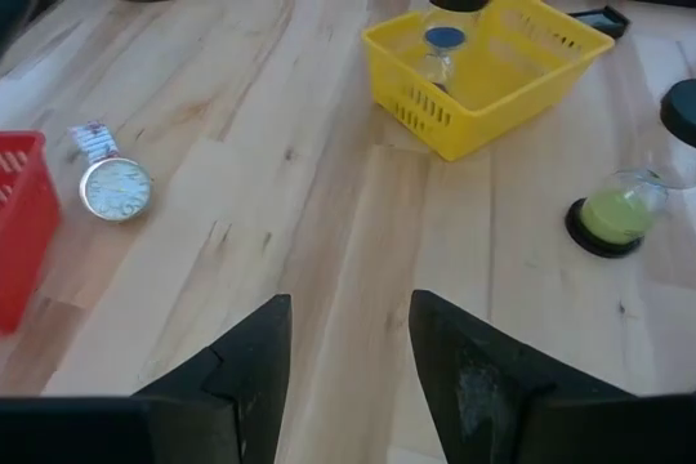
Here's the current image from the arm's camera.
Hand placement for shoving the black cap at x=694, y=102 away from the gripper: left or right side of it, from the camera's view?
left
Would swinging the camera left bring the yellow basket at x=534, y=49 closer to the middle of the image?
no
